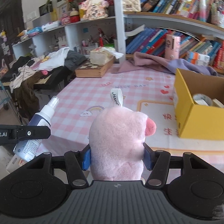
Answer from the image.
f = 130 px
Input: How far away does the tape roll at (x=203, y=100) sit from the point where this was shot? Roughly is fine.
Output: The tape roll at (x=203, y=100) sits about 38 cm away.
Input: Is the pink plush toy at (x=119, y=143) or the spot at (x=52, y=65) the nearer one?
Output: Looks like the pink plush toy at (x=119, y=143).
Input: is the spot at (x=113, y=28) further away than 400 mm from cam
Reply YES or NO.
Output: YES
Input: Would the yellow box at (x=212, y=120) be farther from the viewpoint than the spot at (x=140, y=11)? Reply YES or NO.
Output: NO
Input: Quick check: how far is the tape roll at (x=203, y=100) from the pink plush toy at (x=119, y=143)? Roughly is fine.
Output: I'd say 42 cm.
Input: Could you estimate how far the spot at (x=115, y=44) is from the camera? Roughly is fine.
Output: The camera is 75 cm from the spot at (x=115, y=44).
